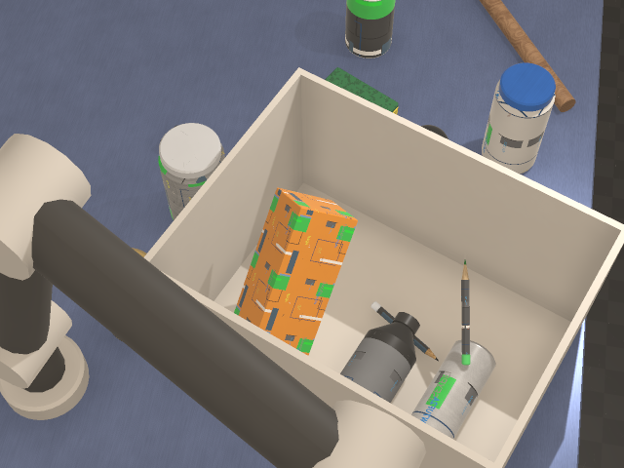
Along the camera's viewing axis, the can @ x=454, y=389 is 110.7 cm out.
The distance from the camera to the bottle @ x=384, y=357 is 111.5 cm.
Going straight from the bottle @ x=384, y=357 to the can @ x=454, y=389 covers 8.4 cm.
